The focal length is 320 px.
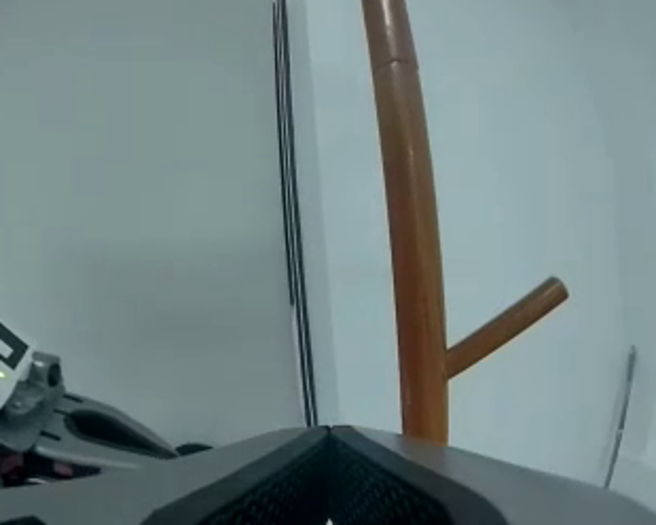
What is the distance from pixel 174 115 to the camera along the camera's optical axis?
2.337 feet

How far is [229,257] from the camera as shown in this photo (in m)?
0.751

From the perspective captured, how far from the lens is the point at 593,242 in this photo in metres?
0.737

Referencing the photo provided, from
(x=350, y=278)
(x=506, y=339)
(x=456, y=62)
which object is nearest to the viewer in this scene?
(x=506, y=339)

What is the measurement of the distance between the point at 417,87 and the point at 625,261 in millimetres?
1044

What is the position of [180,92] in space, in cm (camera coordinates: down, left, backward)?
(-42.6, 37.2, -71.3)

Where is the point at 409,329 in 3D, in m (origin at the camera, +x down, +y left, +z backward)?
(0.041, -0.050, -0.191)

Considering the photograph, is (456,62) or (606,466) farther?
(606,466)

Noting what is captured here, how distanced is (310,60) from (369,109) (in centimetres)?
14.9

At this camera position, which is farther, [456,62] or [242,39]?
[242,39]

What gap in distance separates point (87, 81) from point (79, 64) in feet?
0.214

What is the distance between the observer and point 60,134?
0.646m

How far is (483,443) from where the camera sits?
25.58 inches

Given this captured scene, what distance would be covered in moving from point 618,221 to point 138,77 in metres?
1.425

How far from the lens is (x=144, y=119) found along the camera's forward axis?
2.285ft

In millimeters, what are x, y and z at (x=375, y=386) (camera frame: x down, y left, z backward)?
(237, -90, -584)

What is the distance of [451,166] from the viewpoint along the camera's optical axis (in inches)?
24.78

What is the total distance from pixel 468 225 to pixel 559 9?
0.921 meters

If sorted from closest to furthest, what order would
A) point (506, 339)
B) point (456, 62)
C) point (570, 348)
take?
1. point (506, 339)
2. point (456, 62)
3. point (570, 348)

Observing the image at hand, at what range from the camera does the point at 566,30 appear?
753mm

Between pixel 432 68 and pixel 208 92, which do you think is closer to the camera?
pixel 432 68

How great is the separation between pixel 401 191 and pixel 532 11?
41.96 inches

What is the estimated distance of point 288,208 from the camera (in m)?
0.772
